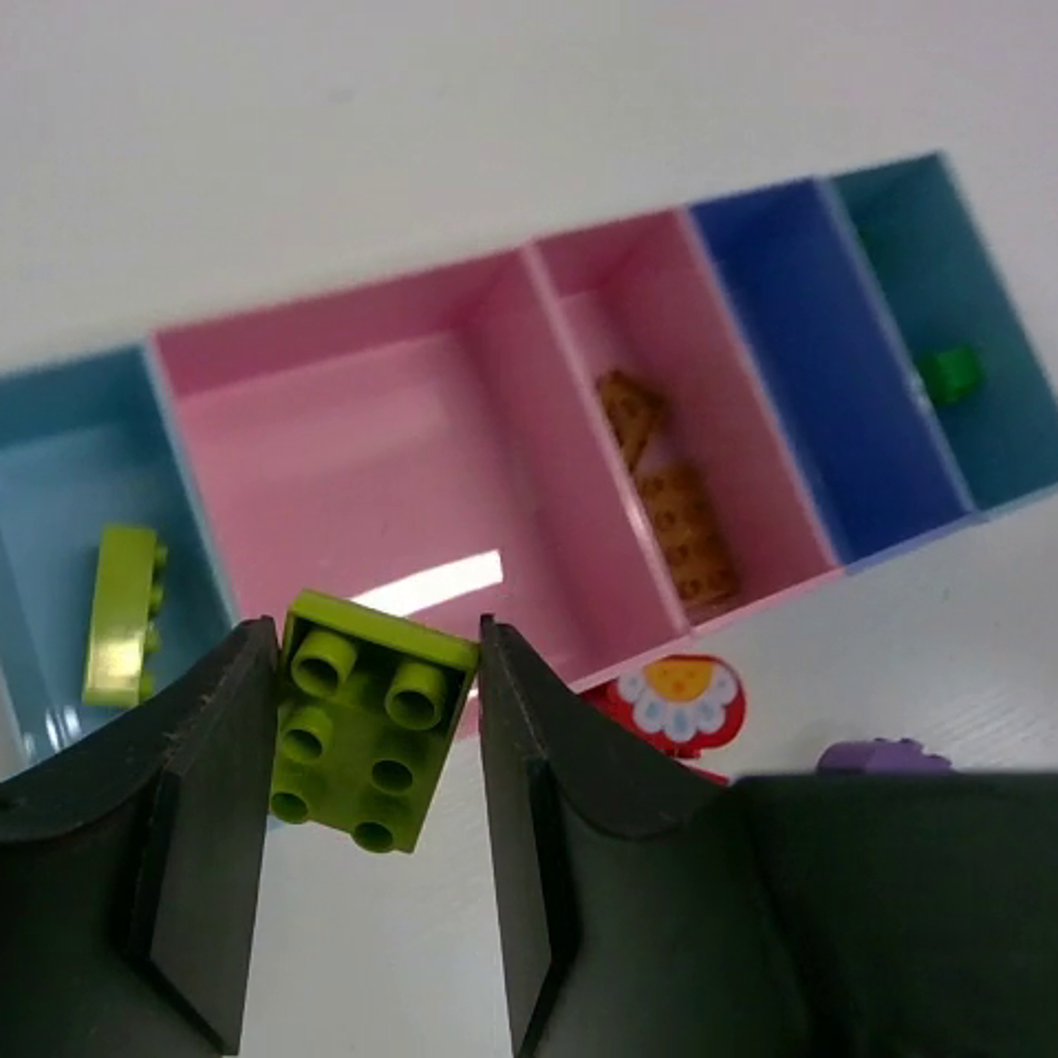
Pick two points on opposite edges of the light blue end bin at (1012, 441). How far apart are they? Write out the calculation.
Real span ≈ 17.1 cm
Edges: (888, 165), (1037, 495)
Span in pixels = √((1037 − 888)² + (495 − 165)²) = 362 px
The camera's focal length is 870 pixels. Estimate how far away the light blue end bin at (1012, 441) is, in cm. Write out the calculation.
Depth = focal length × real span / span in pixels = 870 × 17.1 / 362 = 41.1 cm
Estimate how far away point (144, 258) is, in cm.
37.3
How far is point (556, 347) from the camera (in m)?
0.33
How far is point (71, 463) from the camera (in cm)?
34.2
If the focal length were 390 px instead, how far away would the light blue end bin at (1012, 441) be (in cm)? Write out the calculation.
Depth = focal length × real span / span in pixels = 390 × 17.1 / 362 = 18.4 cm
